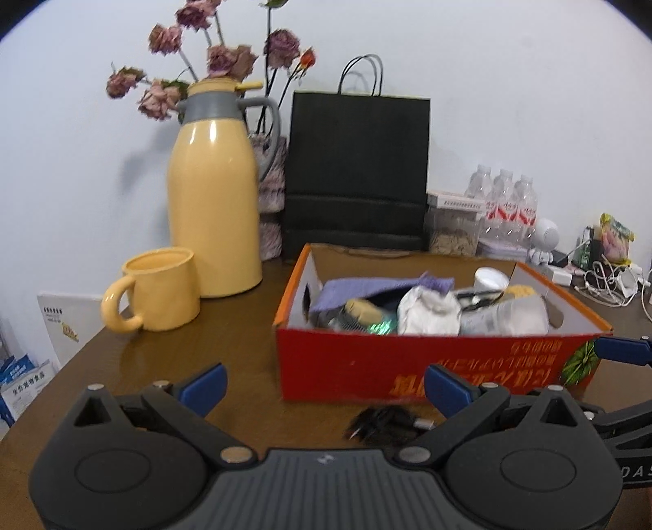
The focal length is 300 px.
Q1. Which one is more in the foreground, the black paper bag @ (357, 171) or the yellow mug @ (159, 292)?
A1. The nearer one is the yellow mug.

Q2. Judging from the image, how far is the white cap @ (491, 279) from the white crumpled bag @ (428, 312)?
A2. It comes to 10.7 cm.

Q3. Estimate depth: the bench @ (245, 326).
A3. The bench @ (245, 326) sits about 34.6 cm away.

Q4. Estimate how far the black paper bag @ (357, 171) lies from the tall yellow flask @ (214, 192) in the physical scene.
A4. That's roughly 26.3 cm.

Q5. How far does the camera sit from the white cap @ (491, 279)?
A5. It's about 30.5 cm away.

